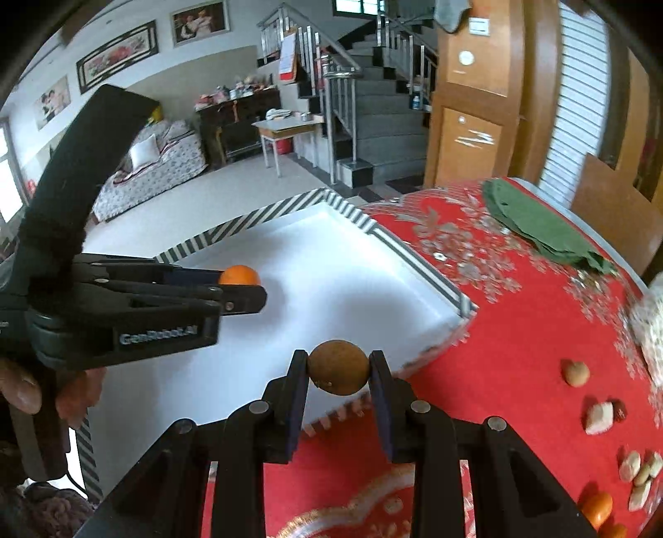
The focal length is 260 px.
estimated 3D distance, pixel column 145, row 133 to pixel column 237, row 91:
1.34 m
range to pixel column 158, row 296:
0.08 m
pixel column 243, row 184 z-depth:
2.18 m
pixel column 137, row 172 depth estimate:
2.12 m
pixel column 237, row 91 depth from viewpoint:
2.26 m
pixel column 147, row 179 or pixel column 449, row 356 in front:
pixel column 449, row 356
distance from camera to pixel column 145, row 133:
2.16 m
